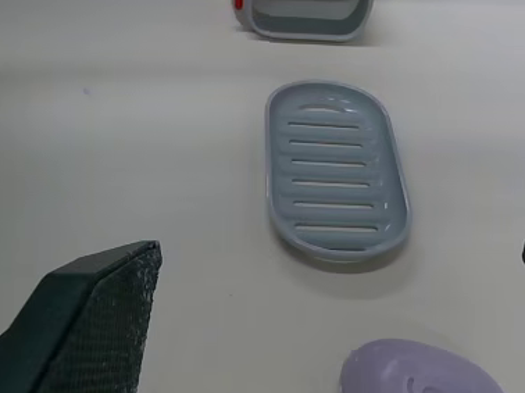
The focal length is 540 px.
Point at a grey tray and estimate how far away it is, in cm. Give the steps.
Pixel: (336, 185)
Endpoints: (268, 172), (402, 172)
Apparent size = 402 − 268 = 134 px
Real size ≈ 5.4 cm
Depth = focal length × real size ÷ apparent size = 540 × 5.4 ÷ 134 = 21.8 cm
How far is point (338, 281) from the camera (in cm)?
19.4
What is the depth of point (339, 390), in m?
0.166
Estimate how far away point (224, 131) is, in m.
0.239
